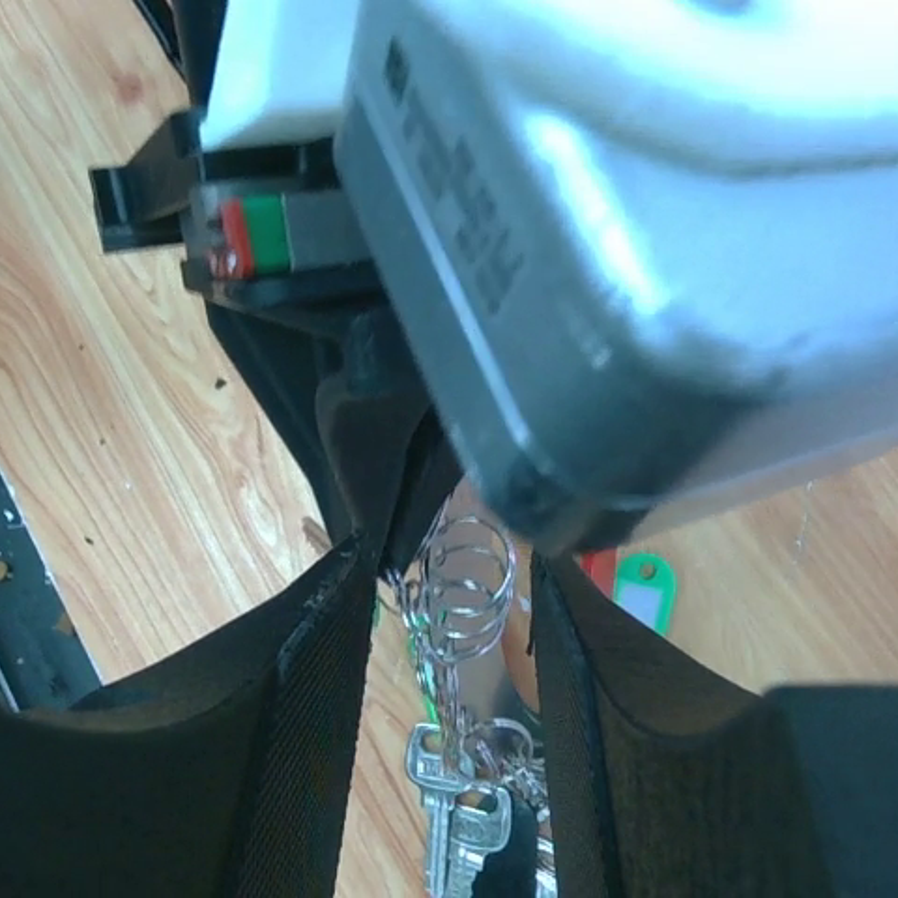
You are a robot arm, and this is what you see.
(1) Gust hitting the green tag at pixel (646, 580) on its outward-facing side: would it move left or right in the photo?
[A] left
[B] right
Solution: [A] left
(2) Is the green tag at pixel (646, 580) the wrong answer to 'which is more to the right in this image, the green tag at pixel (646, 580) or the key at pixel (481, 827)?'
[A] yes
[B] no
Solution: [B] no
